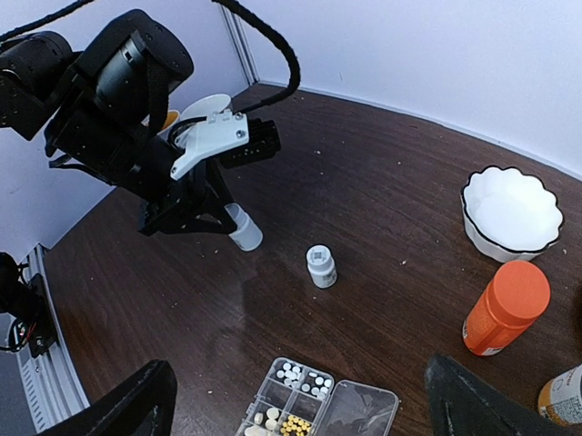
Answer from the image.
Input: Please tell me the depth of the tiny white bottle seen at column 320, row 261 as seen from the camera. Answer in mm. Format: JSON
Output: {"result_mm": 318}
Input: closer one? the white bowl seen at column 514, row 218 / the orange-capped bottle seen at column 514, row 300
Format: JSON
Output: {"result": "orange-capped bottle"}
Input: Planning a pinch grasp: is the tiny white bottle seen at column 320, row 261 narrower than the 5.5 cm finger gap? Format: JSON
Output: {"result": true}
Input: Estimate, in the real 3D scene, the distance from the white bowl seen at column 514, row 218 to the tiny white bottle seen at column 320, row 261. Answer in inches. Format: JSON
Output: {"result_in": 10.3}
